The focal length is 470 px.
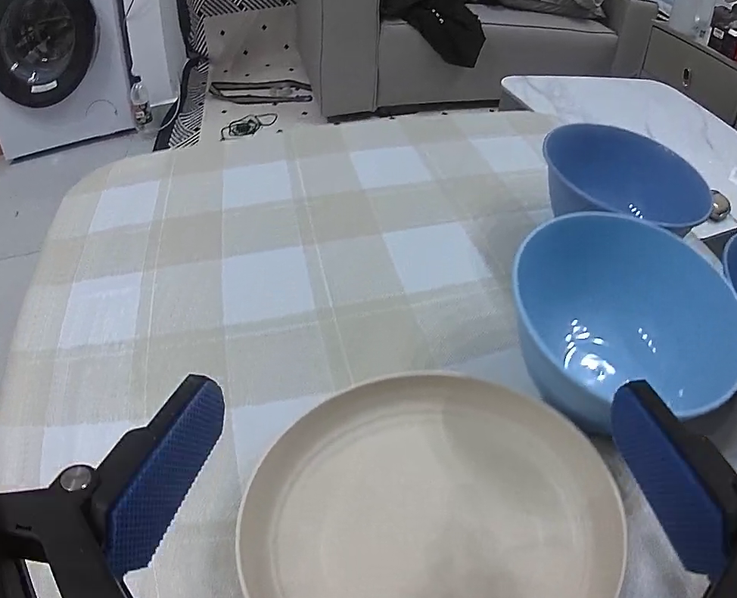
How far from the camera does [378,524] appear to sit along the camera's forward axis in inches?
11.39

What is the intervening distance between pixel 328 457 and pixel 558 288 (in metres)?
0.24

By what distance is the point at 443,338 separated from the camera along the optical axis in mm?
408

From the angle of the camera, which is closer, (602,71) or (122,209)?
(122,209)

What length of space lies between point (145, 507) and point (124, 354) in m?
0.36

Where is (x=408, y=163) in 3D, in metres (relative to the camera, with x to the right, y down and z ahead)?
(0.053, -0.183, 0.604)

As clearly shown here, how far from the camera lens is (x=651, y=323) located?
36.9 centimetres

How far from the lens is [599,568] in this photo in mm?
234

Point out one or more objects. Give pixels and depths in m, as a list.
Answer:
- washing machine (45, 43): 1.364 m
- checked table (250, 254): 0.479 m

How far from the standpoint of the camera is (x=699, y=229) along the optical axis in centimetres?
75.1

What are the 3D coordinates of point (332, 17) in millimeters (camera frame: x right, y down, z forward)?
(-153, -1035, 1479)

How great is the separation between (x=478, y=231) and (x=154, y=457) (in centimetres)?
46.8

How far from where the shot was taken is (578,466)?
28.0 centimetres

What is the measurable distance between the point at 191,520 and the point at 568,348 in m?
0.34

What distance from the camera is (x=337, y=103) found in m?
1.75

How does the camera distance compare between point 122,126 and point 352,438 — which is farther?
point 122,126

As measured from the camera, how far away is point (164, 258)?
0.47m

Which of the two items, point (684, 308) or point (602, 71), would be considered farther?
point (602, 71)
